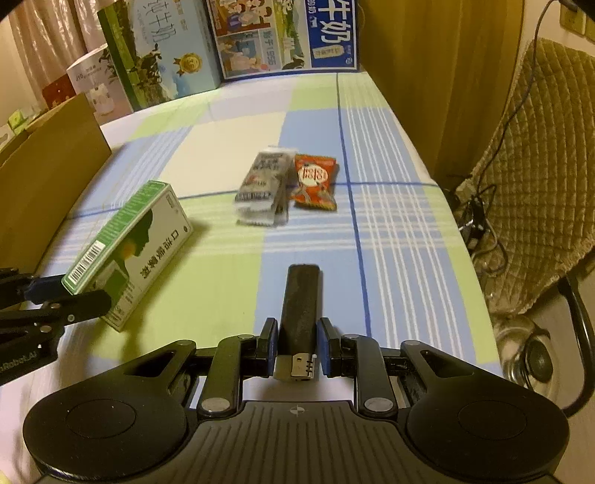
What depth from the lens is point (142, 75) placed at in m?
0.413

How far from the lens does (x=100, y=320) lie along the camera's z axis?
7.68 inches

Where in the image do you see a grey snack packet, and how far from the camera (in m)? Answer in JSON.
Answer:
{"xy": [264, 186], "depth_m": 0.234}

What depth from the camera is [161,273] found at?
0.218 m

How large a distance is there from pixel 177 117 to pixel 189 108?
0.121ft

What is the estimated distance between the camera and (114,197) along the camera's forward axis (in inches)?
11.75

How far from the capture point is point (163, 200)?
0.652ft

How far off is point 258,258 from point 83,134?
14.20 inches

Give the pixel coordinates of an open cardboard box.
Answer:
(45, 179)

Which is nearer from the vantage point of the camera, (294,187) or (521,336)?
(294,187)

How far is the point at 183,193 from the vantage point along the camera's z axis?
0.279 metres

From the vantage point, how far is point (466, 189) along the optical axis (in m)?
0.668

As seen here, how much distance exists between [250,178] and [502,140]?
67.1cm

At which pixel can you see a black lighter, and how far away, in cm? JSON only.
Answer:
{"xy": [301, 302], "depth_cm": 15.9}

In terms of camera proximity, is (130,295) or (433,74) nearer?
(130,295)

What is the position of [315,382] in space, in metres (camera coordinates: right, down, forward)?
(0.011, 0.072, 0.150)

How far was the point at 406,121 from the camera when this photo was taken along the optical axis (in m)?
0.639

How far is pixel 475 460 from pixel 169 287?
224 mm

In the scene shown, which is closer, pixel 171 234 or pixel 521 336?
pixel 171 234

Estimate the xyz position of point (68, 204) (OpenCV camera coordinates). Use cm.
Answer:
(-32.9, -7.6, 29.6)
